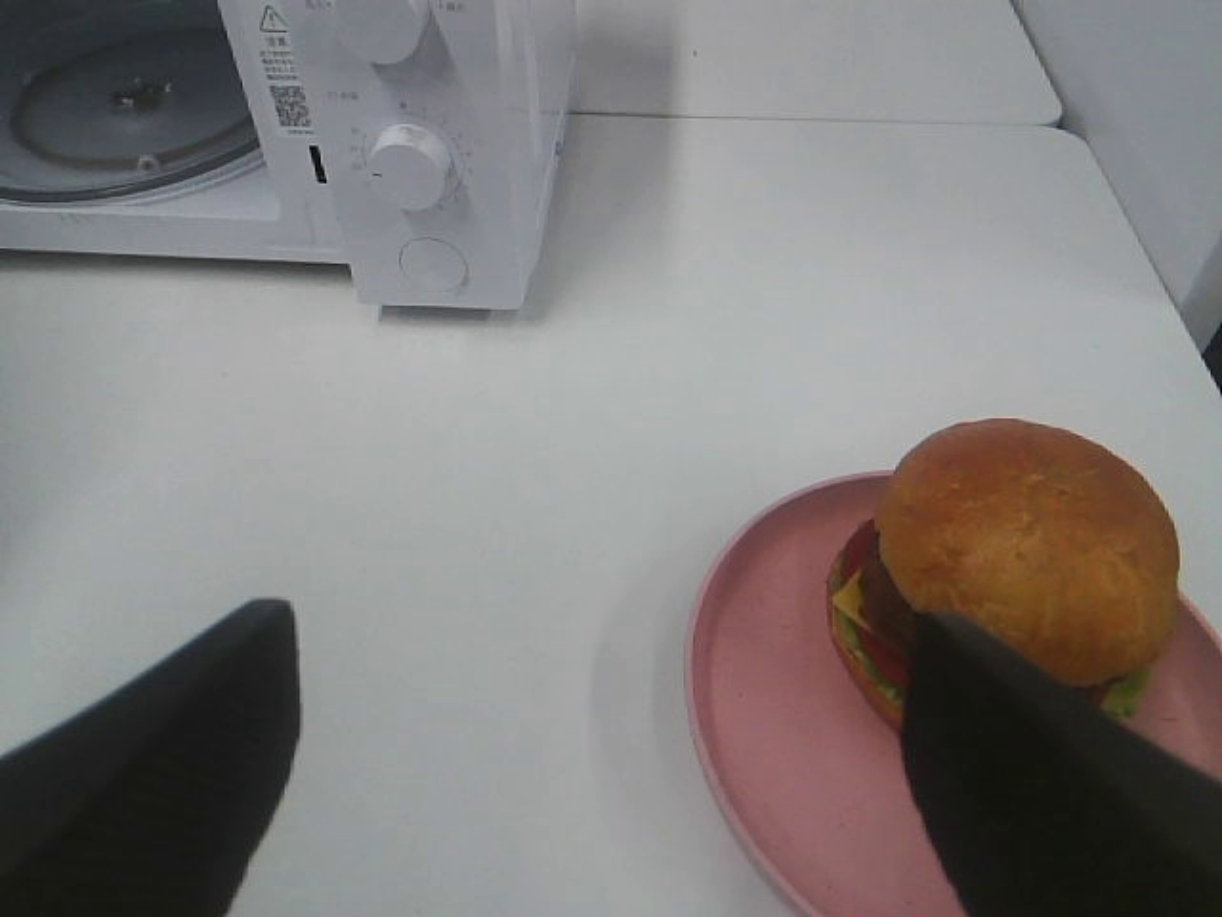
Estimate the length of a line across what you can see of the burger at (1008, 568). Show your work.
Real size ≈ 12.2 cm
Edge pixels: (830, 576), (1179, 562)
Size in the image = √((1179 − 830)² + (576 − 562)²) = 349 px
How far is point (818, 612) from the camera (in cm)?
38.0
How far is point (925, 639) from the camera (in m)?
0.11
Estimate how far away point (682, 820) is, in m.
0.34
